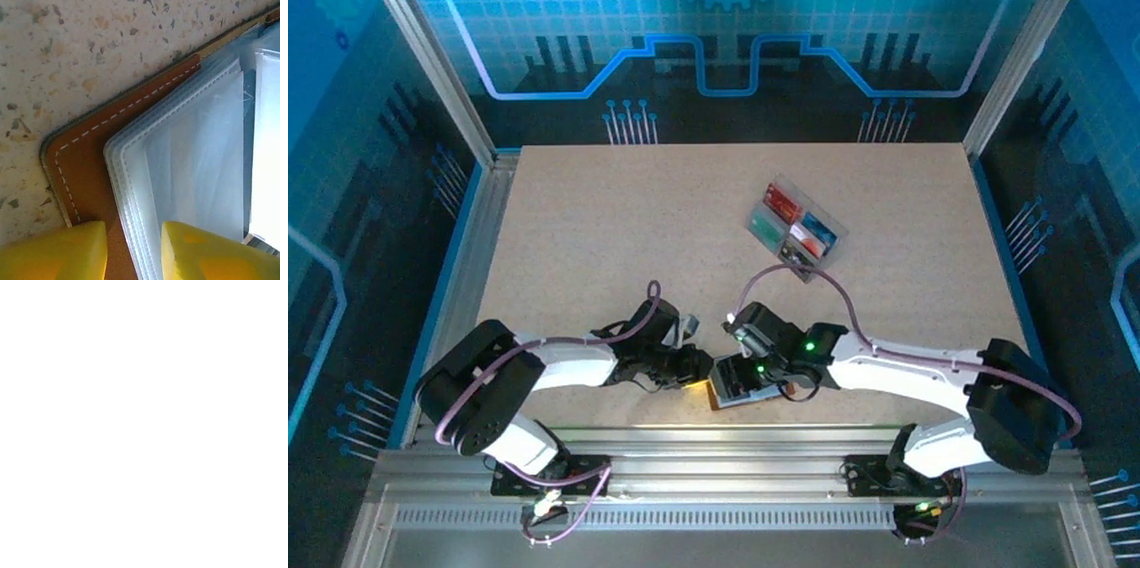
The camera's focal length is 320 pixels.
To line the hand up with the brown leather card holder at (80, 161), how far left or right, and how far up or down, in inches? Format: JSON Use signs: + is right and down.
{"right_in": -0.5, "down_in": -1.1}
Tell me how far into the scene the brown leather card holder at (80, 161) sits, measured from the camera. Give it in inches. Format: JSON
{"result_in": 3.1}
